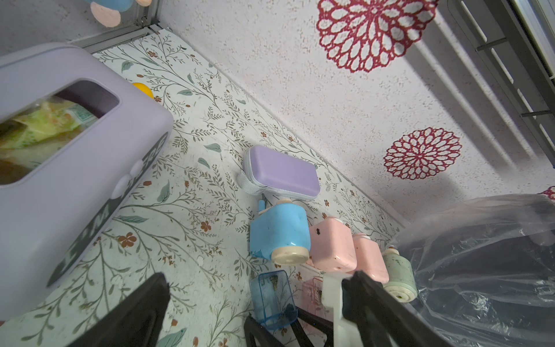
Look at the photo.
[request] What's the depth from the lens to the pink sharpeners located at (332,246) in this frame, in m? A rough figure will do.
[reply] Around 0.28 m.
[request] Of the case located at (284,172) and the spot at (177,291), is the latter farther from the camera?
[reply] no
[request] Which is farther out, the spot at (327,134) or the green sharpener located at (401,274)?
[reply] The spot at (327,134) sits farther back.
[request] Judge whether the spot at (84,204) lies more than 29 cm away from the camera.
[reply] no
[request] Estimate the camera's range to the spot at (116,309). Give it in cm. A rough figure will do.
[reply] Close to 7 cm.
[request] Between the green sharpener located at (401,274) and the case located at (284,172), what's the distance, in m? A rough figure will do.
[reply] Just about 0.27 m.
